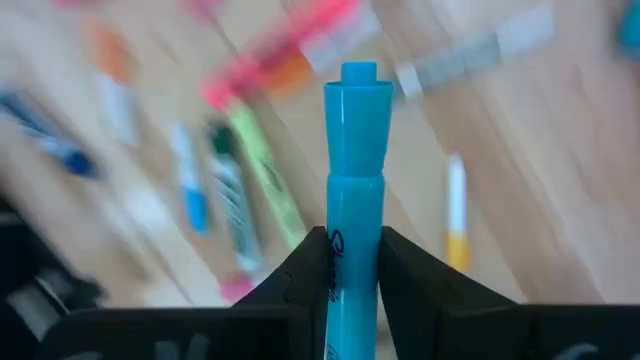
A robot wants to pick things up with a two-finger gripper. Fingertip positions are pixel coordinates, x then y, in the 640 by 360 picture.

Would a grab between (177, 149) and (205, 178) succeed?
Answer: No

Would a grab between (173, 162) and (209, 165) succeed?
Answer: Yes

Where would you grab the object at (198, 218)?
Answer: [[177, 182], [213, 181]]

